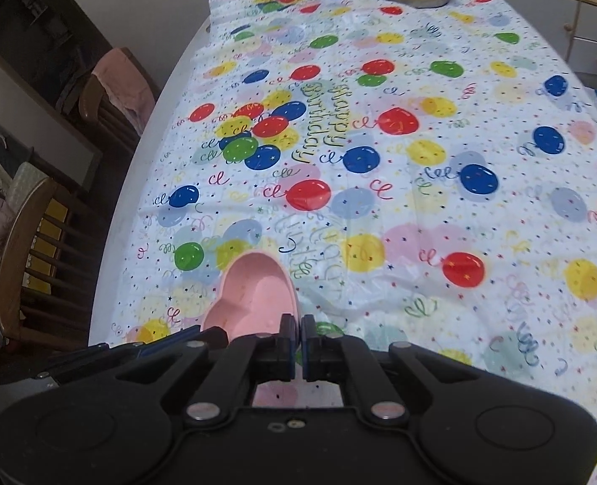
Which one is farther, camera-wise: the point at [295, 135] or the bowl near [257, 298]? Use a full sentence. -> As for the point at [295, 135] and the bowl near [257, 298], the farther away is the point at [295, 135].
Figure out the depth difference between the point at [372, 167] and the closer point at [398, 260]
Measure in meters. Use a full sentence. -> The depth of the point at [372, 167] minus the depth of the point at [398, 260] comes out to 0.051m.
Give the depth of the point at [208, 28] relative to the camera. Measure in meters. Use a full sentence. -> Along the camera's viewing axis, the point at [208, 28] is 0.647m out.
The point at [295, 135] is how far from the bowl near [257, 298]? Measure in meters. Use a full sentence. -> The straight-line distance between the bowl near [257, 298] and the point at [295, 135] is 0.277m.
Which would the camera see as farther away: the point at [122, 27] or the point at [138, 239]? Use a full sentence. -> Of the two, the point at [122, 27] and the point at [138, 239], the farther is the point at [122, 27].
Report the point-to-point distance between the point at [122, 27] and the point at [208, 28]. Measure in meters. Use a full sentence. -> The distance of the point at [122, 27] from the point at [208, 28] is about 0.523m.
